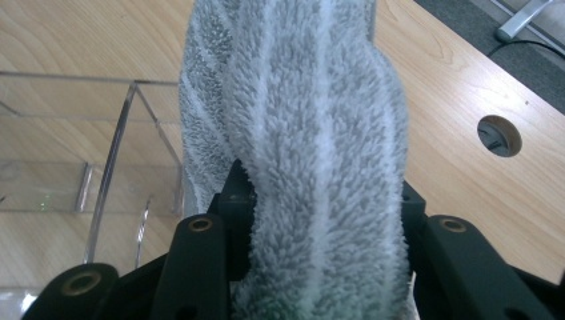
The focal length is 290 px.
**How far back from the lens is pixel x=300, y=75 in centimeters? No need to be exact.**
approximately 8cm

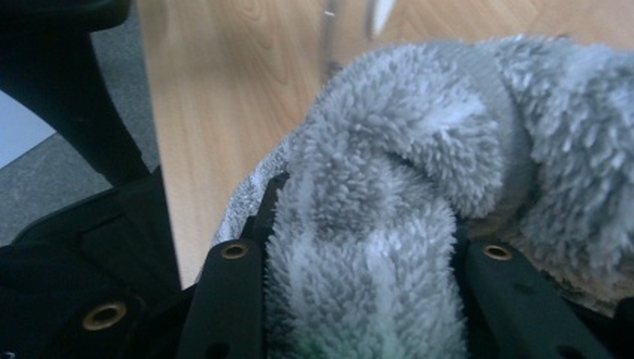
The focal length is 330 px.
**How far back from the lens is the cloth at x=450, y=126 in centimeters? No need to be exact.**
approximately 7cm

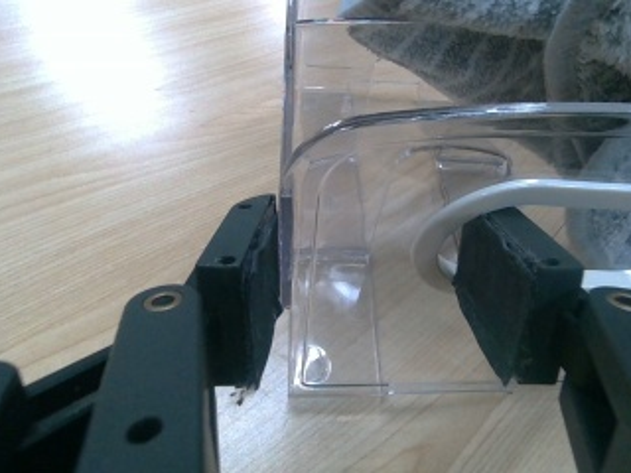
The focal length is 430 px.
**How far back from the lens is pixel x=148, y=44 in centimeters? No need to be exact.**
approximately 36cm

